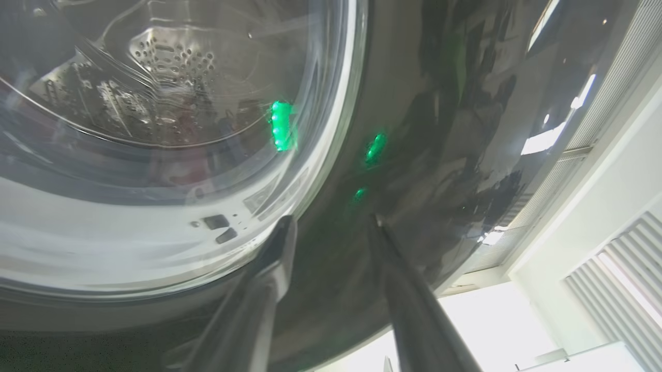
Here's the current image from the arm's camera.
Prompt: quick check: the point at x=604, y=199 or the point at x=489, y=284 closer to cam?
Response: The point at x=604, y=199.

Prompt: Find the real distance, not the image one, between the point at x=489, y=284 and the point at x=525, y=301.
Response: 27 centimetres.

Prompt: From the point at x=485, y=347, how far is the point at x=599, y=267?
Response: 91 centimetres.

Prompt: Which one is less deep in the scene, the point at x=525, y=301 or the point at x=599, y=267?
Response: The point at x=599, y=267.

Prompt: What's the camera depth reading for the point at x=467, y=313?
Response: 197 centimetres.

